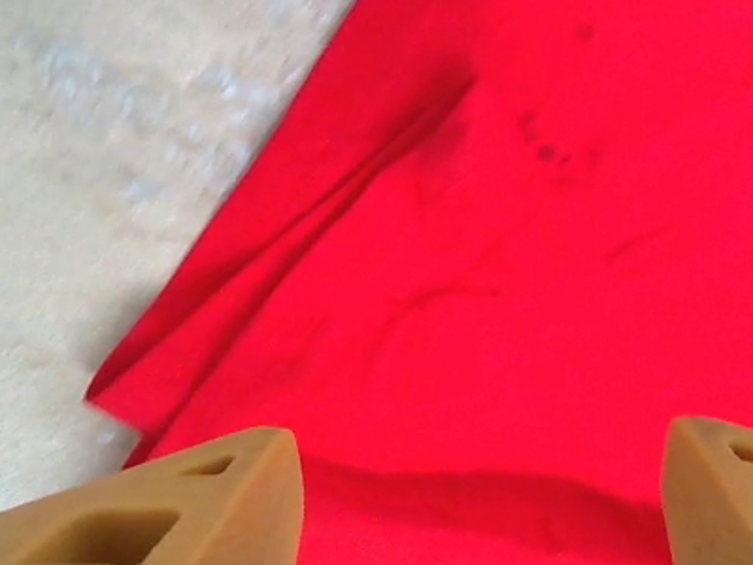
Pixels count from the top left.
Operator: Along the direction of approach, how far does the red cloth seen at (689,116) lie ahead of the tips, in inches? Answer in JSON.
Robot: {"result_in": 6.0}
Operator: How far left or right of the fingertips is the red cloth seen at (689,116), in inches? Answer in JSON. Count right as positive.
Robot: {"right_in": 2.7}
